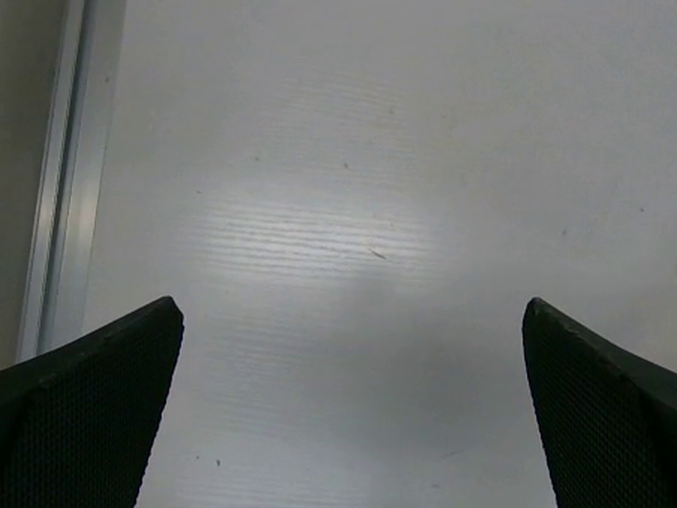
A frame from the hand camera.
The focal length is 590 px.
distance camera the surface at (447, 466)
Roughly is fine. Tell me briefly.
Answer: I'd say 35 centimetres.
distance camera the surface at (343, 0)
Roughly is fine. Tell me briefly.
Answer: It's 36 centimetres away.
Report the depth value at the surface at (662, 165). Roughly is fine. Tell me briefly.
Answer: I'd say 35 centimetres.
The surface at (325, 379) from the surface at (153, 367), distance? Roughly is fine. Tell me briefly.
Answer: About 23 centimetres, straight-line.
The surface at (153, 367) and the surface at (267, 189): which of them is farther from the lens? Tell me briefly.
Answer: That would be the surface at (267, 189).
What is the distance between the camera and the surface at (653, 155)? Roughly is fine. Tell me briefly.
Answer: About 35 centimetres from the camera.
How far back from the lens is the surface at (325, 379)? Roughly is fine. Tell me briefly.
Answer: About 36 centimetres from the camera.
